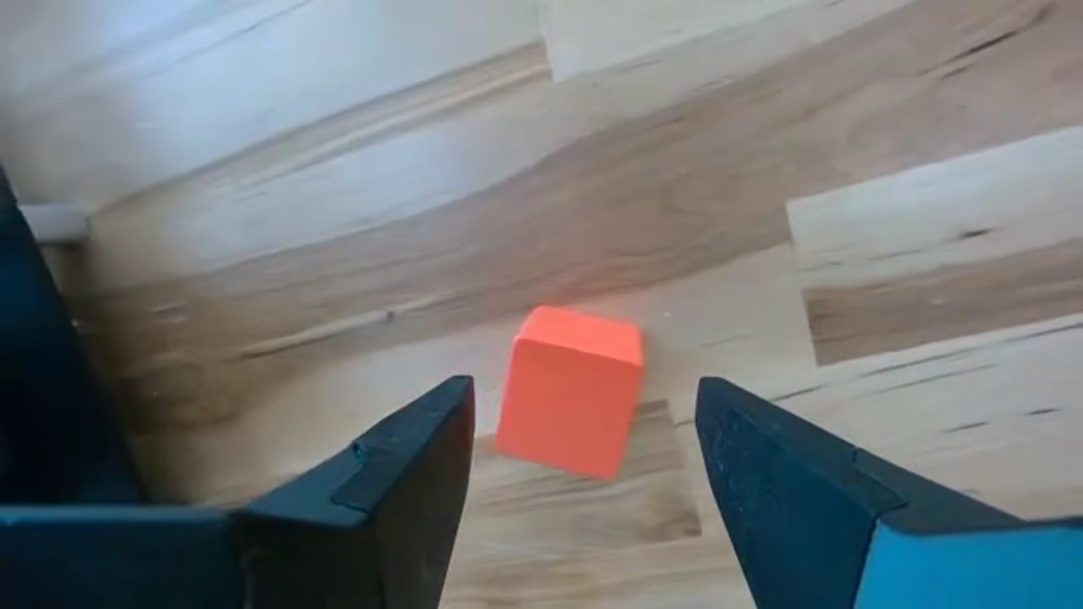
Please work out how wide the small red-orange wooden cube at pixel (x=572, y=388) is.
29 mm
Any idea how far the pale wood-plank tabletop at pixel (x=880, y=254) is from the bare table at pixel (x=846, y=153)?
27 mm
From the camera, how far is the small red-orange wooden cube at pixel (x=572, y=388)?
124 mm
